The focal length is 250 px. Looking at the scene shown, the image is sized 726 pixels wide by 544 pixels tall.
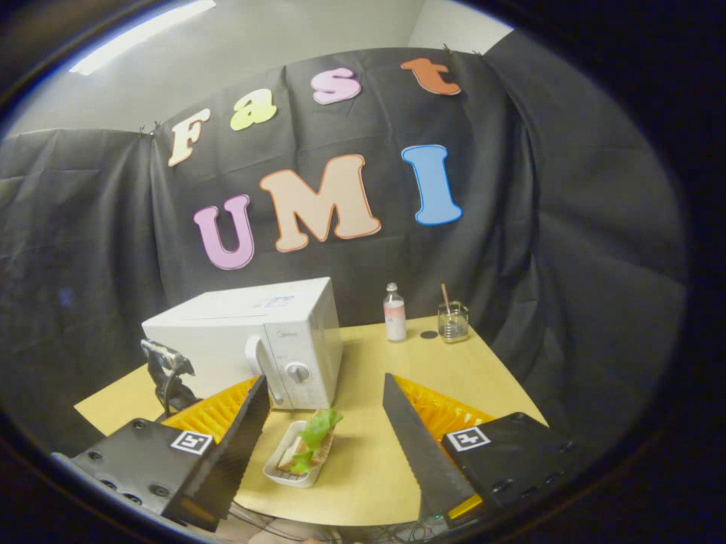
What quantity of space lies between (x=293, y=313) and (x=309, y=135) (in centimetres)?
70.0

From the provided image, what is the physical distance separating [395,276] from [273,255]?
42.1cm

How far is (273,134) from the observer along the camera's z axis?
2.327 ft

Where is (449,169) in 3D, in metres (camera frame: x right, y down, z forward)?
(0.294, -0.376, 0.696)

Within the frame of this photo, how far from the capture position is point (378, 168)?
71.1cm

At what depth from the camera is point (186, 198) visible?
0.776m

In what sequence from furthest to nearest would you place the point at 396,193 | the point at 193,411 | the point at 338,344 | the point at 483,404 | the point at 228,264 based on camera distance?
1. the point at 228,264
2. the point at 396,193
3. the point at 338,344
4. the point at 483,404
5. the point at 193,411

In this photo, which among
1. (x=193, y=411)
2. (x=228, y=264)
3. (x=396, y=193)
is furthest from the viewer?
(x=228, y=264)

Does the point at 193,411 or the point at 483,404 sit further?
the point at 483,404

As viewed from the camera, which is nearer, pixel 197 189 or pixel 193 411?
pixel 193 411

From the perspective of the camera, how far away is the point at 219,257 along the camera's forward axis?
32.01 inches

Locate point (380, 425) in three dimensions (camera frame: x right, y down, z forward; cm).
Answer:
(4.2, 30.2, 34.4)

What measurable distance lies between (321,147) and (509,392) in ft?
3.027

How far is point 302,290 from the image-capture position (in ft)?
1.728

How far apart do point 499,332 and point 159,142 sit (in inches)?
73.63

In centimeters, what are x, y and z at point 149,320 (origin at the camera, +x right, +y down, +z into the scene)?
(-49.4, 13.0, 39.2)

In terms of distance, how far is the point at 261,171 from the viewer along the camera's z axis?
2.419 feet

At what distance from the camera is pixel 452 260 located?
76.1cm

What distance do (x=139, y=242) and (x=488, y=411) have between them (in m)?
1.408

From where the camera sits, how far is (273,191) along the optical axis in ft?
2.450

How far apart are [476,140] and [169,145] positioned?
1.336 metres
